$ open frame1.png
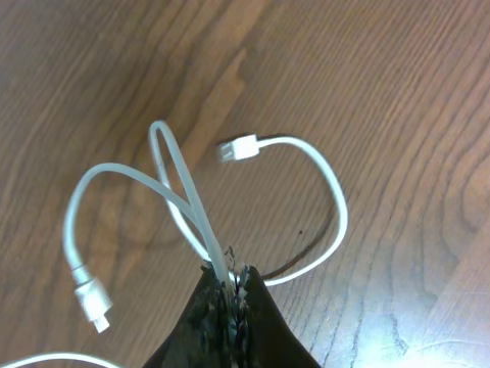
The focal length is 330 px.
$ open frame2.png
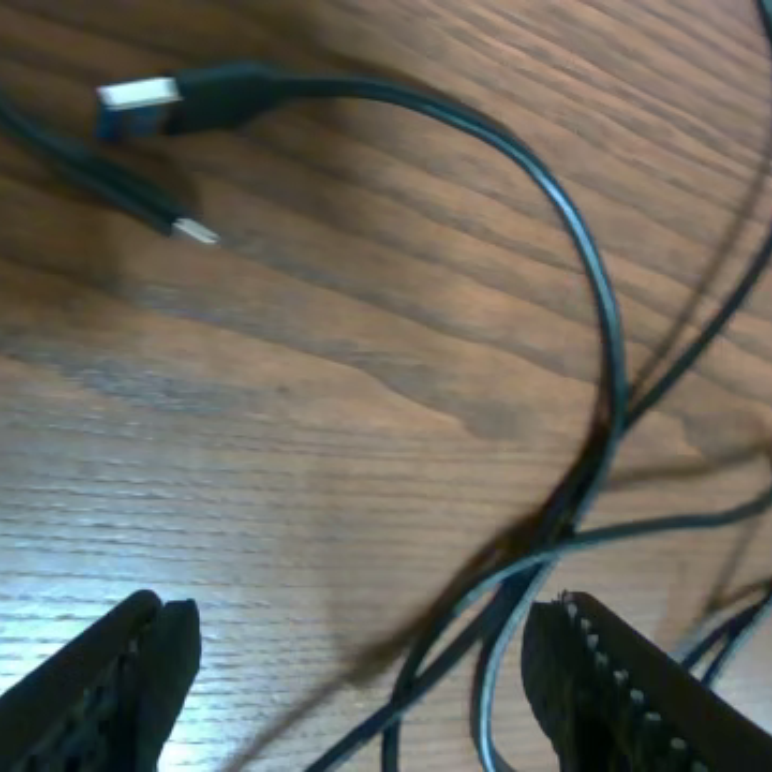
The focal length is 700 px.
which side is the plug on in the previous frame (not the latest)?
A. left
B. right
A
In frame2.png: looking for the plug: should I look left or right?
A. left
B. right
A
